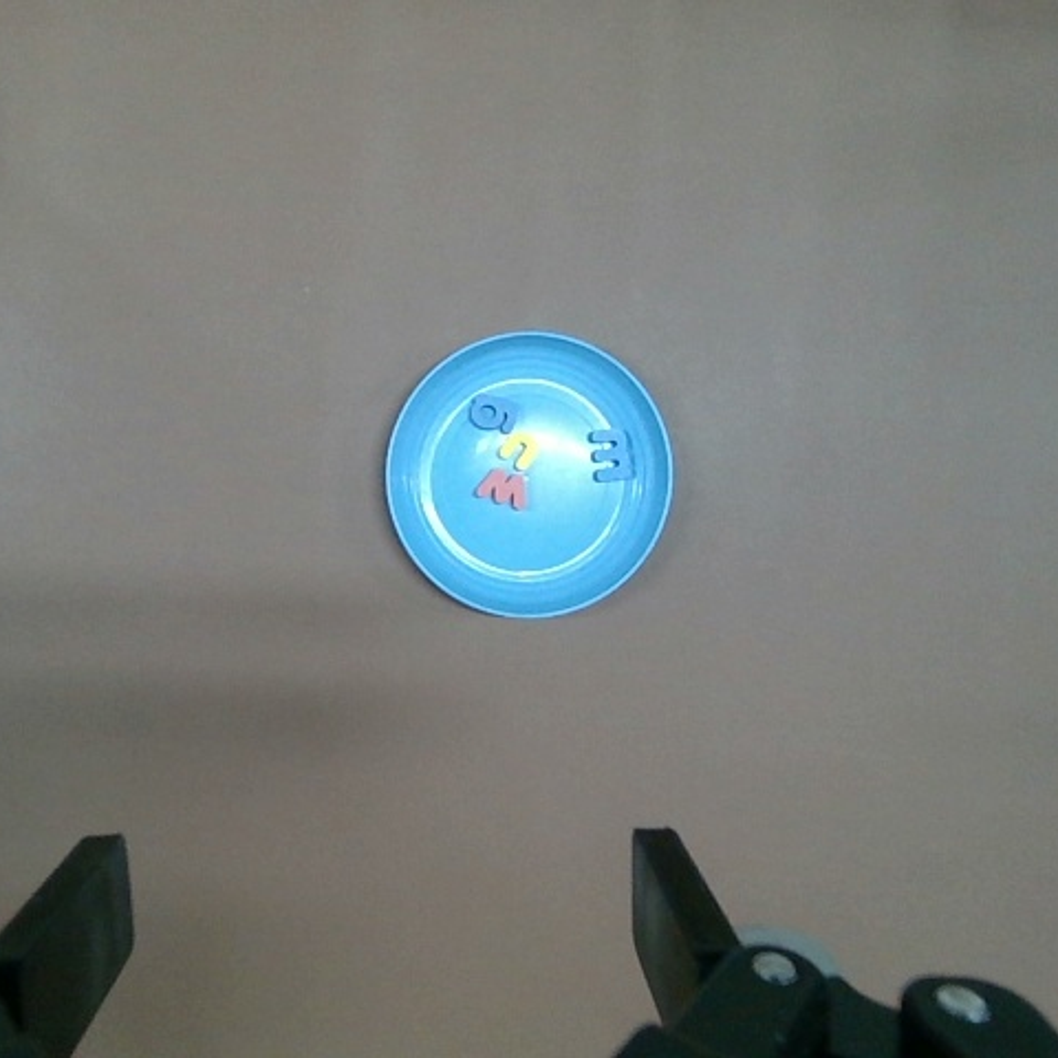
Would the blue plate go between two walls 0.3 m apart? yes
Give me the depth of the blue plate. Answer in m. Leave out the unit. 0.603
